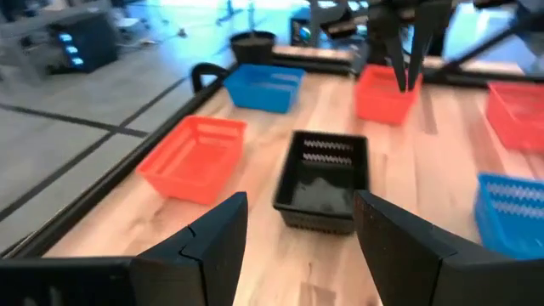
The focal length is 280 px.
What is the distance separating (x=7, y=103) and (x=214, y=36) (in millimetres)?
2377

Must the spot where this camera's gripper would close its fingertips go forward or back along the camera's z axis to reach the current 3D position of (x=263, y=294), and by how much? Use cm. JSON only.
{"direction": "forward", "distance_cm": 18.8}

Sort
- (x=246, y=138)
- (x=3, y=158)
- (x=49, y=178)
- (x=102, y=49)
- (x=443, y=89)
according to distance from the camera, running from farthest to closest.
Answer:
1. (x=102, y=49)
2. (x=3, y=158)
3. (x=49, y=178)
4. (x=443, y=89)
5. (x=246, y=138)

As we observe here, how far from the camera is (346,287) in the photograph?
30.0 centimetres

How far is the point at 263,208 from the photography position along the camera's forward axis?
39.0 centimetres

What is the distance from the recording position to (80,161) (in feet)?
5.933

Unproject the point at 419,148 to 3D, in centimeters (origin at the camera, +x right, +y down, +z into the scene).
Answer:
(25.4, -1.3, 48.1)

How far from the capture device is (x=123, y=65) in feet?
10.196

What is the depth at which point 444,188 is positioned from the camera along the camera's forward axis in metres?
0.406

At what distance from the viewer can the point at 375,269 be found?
0.287ft

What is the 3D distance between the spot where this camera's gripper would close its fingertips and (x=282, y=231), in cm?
26.2

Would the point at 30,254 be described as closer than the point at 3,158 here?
Yes

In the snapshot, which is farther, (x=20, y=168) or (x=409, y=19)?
(x=20, y=168)

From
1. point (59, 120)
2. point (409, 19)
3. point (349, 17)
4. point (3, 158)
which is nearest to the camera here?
point (409, 19)

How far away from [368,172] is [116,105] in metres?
2.580

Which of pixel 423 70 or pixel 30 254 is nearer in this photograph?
pixel 30 254

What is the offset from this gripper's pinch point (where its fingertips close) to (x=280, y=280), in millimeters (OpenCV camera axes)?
(-4, 121, 200)

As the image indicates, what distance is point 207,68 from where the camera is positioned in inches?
27.29

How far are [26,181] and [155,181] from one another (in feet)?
6.206

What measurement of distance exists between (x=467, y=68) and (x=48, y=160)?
2.336 meters

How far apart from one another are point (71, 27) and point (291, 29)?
217.5 centimetres

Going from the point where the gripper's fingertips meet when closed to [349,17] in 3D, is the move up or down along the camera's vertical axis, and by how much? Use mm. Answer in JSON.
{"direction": "up", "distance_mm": 173}

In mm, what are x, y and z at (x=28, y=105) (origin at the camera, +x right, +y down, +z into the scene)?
(-2220, -452, 2458)

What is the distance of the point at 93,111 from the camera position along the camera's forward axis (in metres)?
2.330

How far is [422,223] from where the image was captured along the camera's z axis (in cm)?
7.6

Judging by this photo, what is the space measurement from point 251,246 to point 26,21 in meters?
3.564

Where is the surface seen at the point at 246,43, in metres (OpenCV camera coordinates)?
(-0.069, -0.269, 0.660)
